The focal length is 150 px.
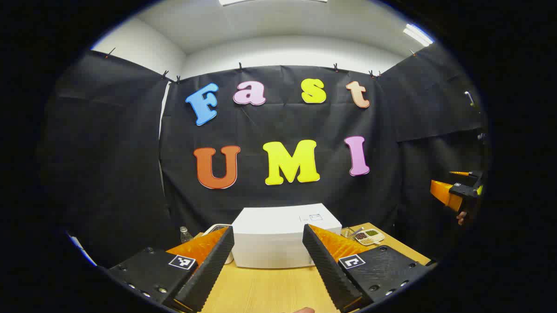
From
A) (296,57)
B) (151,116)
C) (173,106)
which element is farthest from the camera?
(296,57)

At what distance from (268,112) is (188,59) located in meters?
1.44

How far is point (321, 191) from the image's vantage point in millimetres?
857

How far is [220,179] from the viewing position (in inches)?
33.53

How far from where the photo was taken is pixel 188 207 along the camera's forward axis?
31.17 inches

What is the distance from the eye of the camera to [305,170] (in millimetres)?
878

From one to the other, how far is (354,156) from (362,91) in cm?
63.5

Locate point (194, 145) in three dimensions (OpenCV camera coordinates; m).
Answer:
(-0.552, -0.086, 0.868)

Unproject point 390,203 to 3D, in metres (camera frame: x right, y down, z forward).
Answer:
(0.849, 0.389, 0.835)

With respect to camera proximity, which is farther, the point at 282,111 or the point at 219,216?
the point at 282,111

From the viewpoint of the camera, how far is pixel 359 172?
34.00 inches

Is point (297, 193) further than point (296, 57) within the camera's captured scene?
No

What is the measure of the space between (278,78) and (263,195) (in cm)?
94.3

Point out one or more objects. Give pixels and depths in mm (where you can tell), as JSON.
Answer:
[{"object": "wooden table", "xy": [262, 294]}, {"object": "white microwave oven", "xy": [276, 238], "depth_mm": 414}]

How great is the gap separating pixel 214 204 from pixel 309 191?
0.60 meters

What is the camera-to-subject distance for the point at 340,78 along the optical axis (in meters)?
0.98

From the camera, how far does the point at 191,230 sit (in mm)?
774

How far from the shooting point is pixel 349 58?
1058 millimetres
